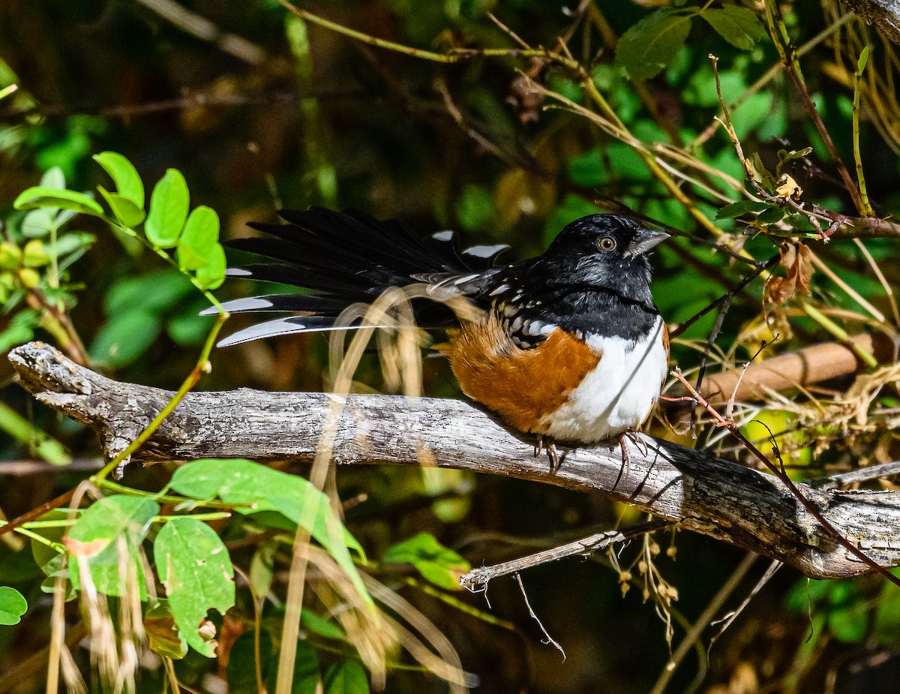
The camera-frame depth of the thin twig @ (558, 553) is 48 cm.
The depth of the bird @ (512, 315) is 56 cm.
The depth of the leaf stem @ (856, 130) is 47 cm.
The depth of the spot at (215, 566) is 39 cm.
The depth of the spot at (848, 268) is 63 cm.
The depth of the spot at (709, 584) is 69 cm.
